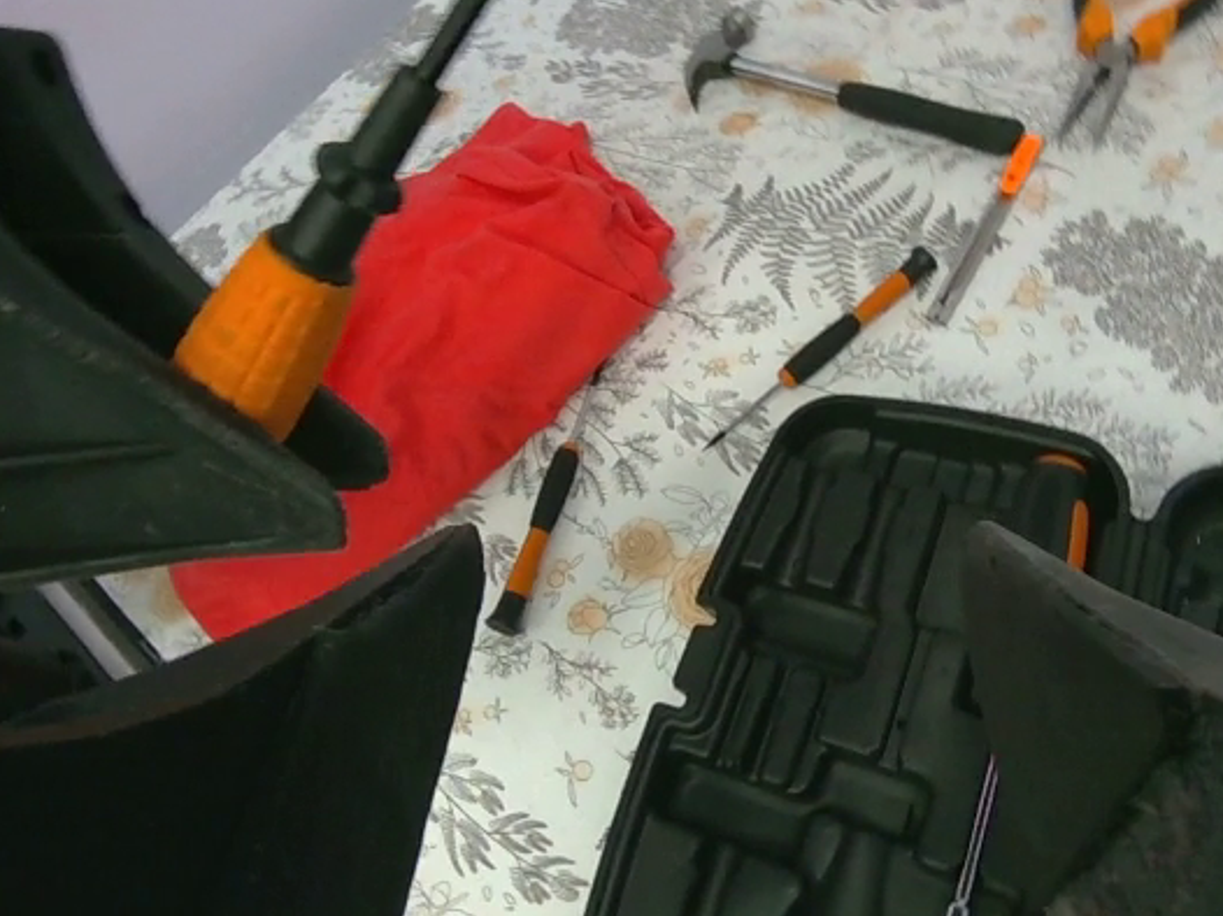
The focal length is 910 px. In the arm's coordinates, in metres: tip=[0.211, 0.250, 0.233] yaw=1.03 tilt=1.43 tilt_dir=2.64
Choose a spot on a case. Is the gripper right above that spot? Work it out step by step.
Case: pixel (789, 835)
Spot straight below the gripper: (890, 782)
Error right in the picture ≈ -0.038 m
Error up in the picture ≈ -0.016 m
Picture right, in the arm's axes = (cos(yaw), sin(yaw)) = (cos(1.03), sin(1.03)) = (0.515, 0.857)
Picture up, in the arm's axes = (-sin(yaw), cos(yaw)) = (-0.857, 0.515)
Move = error right * picture right + error up * picture up = -0.038 * (0.515, 0.857) + (-0.016) * (-0.857, 0.515) = (-0.006, -0.041) m
Target = tip + move = (0.211, 0.250) + (-0.006, -0.041) = (0.205, 0.209) m
Distance to move = sqrt((-0.006)^2 + (-0.041)^2) = 0.041 m
Lined up (within 0.02 m)? 0.041 >= 0.02, so no
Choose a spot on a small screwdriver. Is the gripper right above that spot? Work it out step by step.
Small screwdriver: pixel (903, 282)
Spot straight below the gripper: (890, 782)
Error right in the picture ≈ 0.027 m
Error up in the picture ≈ 0.226 m
Picture right, in the arm's axes = (cos(yaw), sin(yaw)) = (cos(1.03), sin(1.03)) = (0.515, 0.857)
Picture up, in the arm's axes = (-sin(yaw), cos(yaw)) = (-0.857, 0.515)
Move = error right * picture right + error up * picture up = 0.027 * (0.515, 0.857) + 0.226 * (-0.857, 0.515) = (-0.180, 0.140) m
Target = tip + move = (0.211, 0.250) + (-0.180, 0.140) = (0.031, 0.390) m
Distance to move = sqrt((-0.180)^2 + 0.140^2) = 0.228 m
Lined up (within 0.02 m)? 0.228 >= 0.02, so no
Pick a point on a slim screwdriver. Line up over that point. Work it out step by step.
Slim screwdriver: pixel (261, 340)
Spot straight below the gripper: (890, 782)
Error right in the picture ≈ -0.084 m
Error up in the picture ≈ 0.042 m
Picture right, in the arm's axes = (cos(yaw), sin(yaw)) = (cos(1.03), sin(1.03)) = (0.515, 0.857)
Picture up, in the arm's axes = (-sin(yaw), cos(yaw)) = (-0.857, 0.515)
Move = error right * picture right + error up * picture up = -0.084 * (0.515, 0.857) + 0.042 * (-0.857, 0.515) = (-0.079, -0.050) m
Target = tip + move = (0.211, 0.250) + (-0.079, -0.050) = (0.132, 0.200) m
Distance to move = sqrt((-0.079)^2 + (-0.050)^2) = 0.093 m
Lined up to begin with (within 0.02 m)? 0.093 >= 0.02, so no
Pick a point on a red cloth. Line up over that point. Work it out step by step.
Red cloth: pixel (515, 270)
Spot straight below the gripper: (890, 782)
Error right in the picture ≈ -0.161 m
Error up in the picture ≈ 0.249 m
Picture right, in the arm's axes = (cos(yaw), sin(yaw)) = (cos(1.03), sin(1.03)) = (0.515, 0.857)
Picture up, in the arm's axes = (-sin(yaw), cos(yaw)) = (-0.857, 0.515)
Move = error right * picture right + error up * picture up = -0.161 * (0.515, 0.857) + 0.249 * (-0.857, 0.515) = (-0.296, -0.010) m
Target = tip + move = (0.211, 0.250) + (-0.296, -0.010) = (-0.085, 0.240) m
Distance to move = sqrt((-0.296)^2 + (-0.010)^2) = 0.296 m
Lined up to begin with (within 0.02 m)? 0.296 >= 0.02, so no
